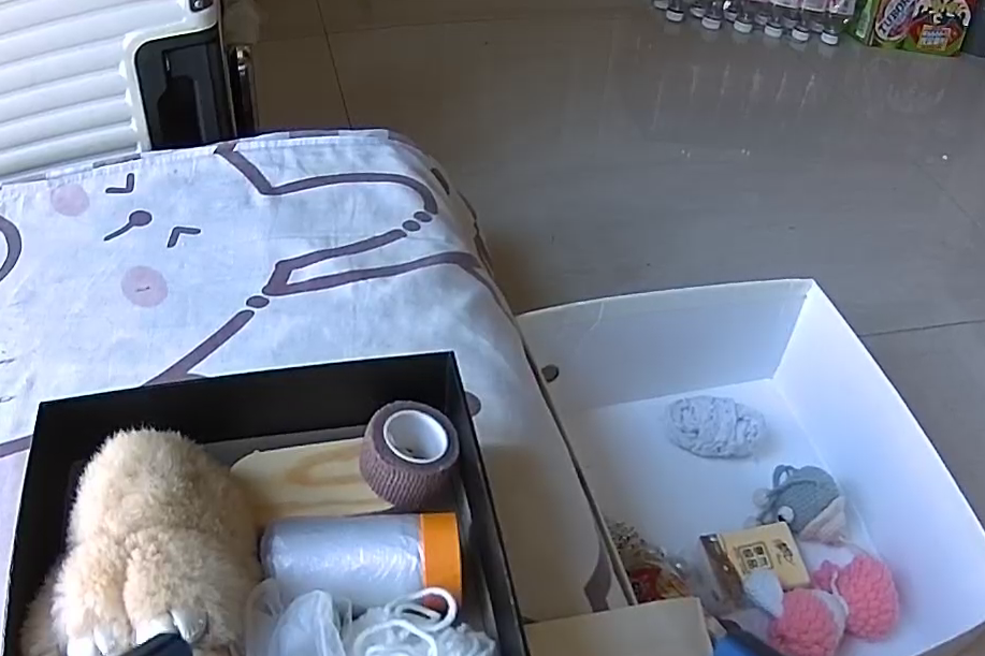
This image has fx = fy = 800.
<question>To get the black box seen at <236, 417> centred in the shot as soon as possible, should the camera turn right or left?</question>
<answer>left</answer>
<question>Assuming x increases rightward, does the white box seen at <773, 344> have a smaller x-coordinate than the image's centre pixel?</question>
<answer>no</answer>
